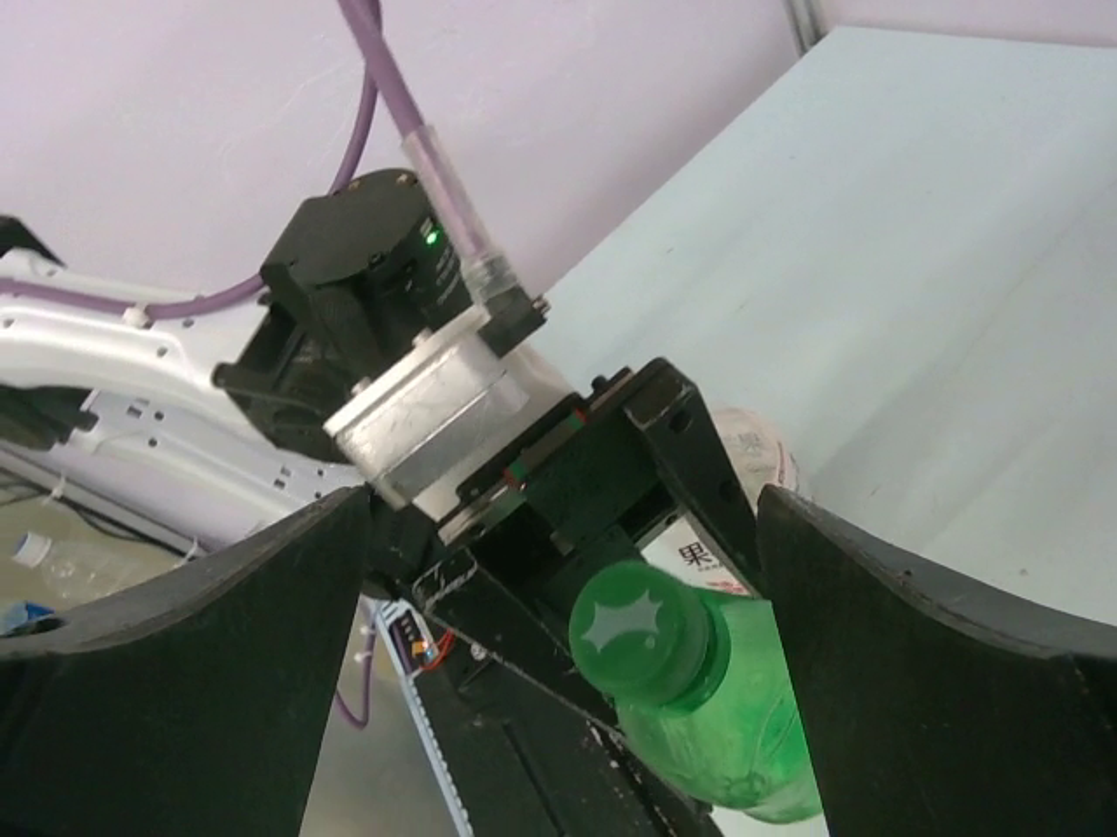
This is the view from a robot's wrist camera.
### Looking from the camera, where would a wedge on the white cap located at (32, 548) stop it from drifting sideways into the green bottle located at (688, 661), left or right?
right

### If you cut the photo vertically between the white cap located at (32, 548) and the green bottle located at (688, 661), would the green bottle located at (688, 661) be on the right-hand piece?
yes

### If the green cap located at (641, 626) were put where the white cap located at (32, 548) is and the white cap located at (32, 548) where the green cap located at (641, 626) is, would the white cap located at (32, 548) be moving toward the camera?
yes

